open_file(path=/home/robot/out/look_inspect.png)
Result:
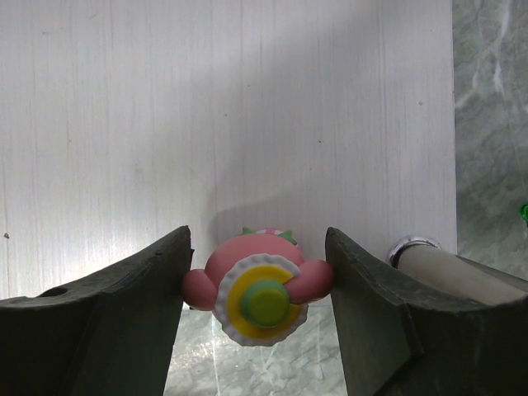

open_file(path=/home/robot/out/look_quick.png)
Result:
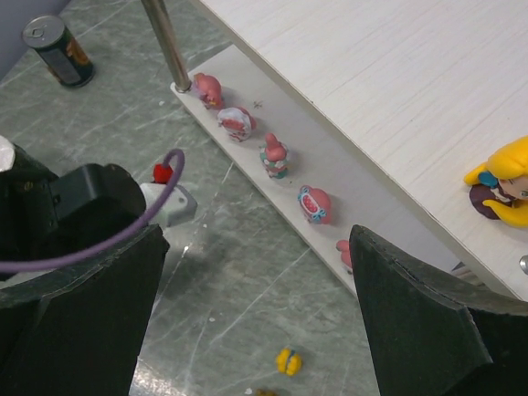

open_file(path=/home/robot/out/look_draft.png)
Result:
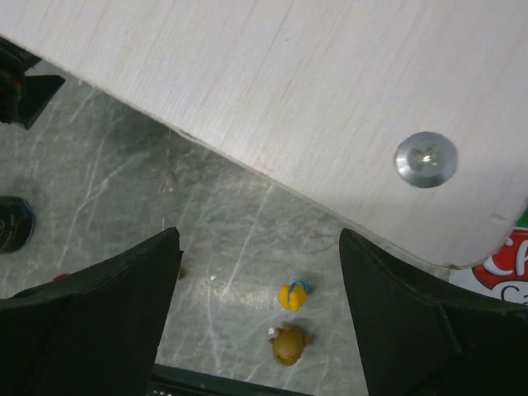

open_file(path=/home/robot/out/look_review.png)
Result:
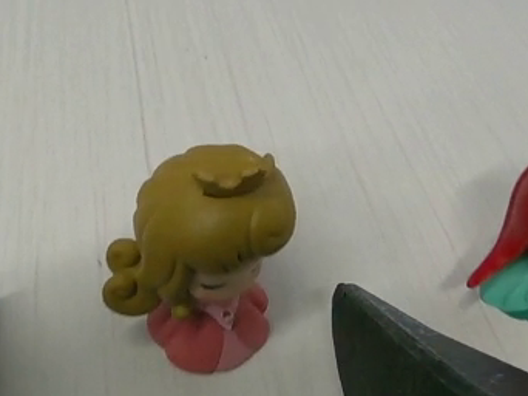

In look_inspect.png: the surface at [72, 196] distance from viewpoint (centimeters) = 16.8
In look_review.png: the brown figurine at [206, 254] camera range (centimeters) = 12.1
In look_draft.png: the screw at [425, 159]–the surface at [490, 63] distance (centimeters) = 2.3
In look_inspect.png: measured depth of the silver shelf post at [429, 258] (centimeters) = 14.8
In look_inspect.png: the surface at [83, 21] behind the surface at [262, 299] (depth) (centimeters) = 5.4
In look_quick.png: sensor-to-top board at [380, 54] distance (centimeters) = 25.1
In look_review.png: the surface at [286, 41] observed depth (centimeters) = 25.3
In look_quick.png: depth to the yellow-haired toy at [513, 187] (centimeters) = 17.6
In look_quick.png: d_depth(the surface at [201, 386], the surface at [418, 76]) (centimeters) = 24.9
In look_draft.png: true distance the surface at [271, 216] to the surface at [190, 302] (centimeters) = 17.1
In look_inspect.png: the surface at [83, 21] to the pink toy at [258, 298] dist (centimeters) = 16.5
